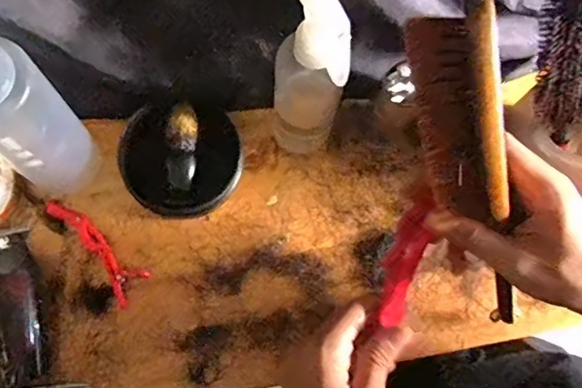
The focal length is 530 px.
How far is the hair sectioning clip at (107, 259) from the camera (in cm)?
44.0
